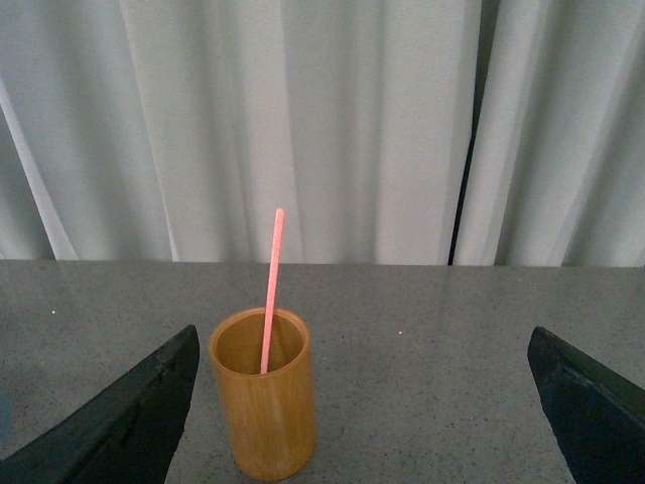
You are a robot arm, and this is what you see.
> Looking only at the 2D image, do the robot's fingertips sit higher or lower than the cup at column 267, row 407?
higher
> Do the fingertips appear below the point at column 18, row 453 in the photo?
no
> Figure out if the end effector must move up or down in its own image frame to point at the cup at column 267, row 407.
down
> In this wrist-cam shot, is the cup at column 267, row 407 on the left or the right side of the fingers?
left
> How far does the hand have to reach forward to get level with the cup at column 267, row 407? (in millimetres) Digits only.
123
